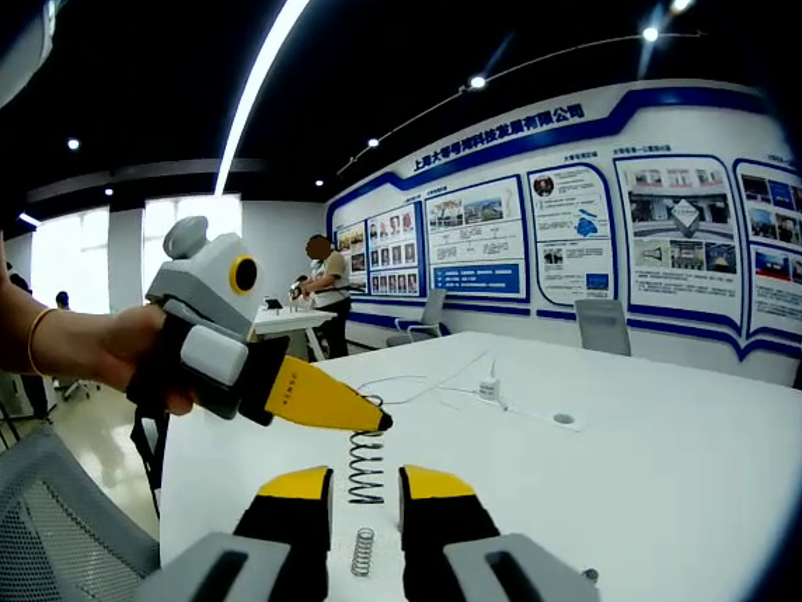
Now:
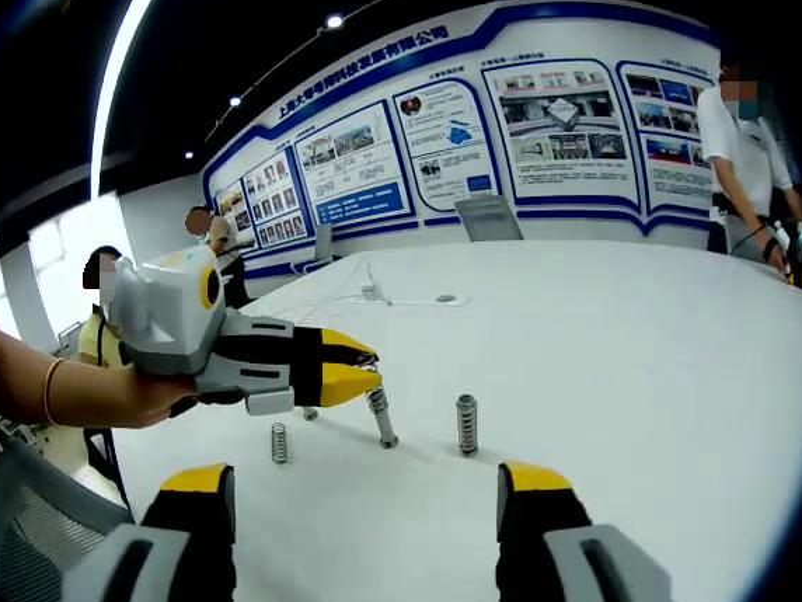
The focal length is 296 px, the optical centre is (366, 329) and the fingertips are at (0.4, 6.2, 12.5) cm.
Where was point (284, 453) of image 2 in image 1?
[366, 565]
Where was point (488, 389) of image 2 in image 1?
[604, 542]
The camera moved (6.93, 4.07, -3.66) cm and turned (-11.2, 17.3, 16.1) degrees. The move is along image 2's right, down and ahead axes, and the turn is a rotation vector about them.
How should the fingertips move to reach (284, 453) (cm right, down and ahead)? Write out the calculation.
Same point in image 1: (366, 565)
Lens distortion: too large to triangulate
Estimated depth ≈ 26.8 cm
Right of the camera ≈ -8.2 cm
Down from the camera ≈ 12.4 cm
Offset = (right, down, depth) − fingertips = (-8.2, 12.4, 26.8) − (0.4, 6.2, 12.5) = (-8.6, 6.2, 14.3) cm
Between the fingers? no
